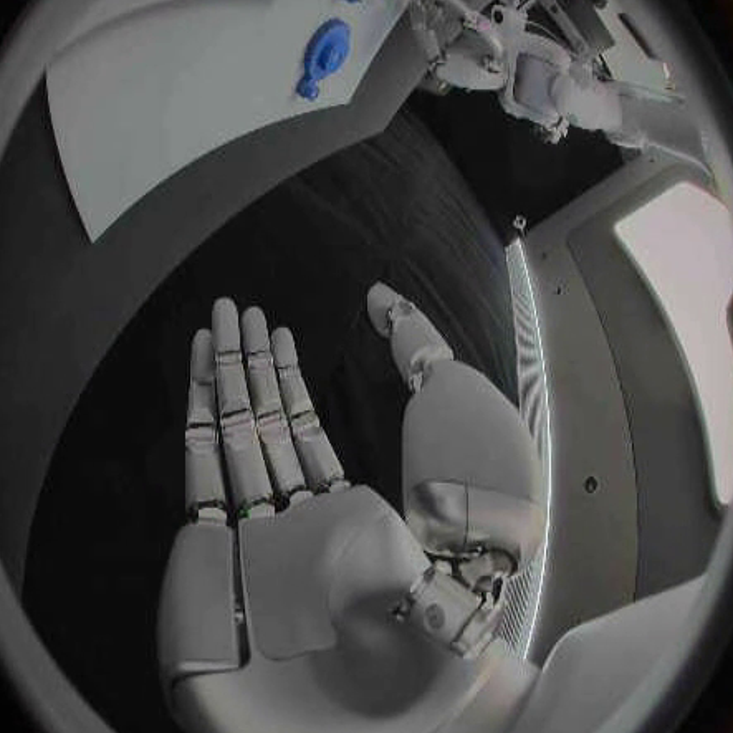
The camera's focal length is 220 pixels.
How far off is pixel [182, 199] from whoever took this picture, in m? approx. 0.146 m
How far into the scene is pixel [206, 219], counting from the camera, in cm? approx. 20.4 cm
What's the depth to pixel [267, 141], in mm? approx. 203 mm
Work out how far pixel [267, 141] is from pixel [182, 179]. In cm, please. approx. 12.3 cm
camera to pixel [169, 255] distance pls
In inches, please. approx. 7.0 in
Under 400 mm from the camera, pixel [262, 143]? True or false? true
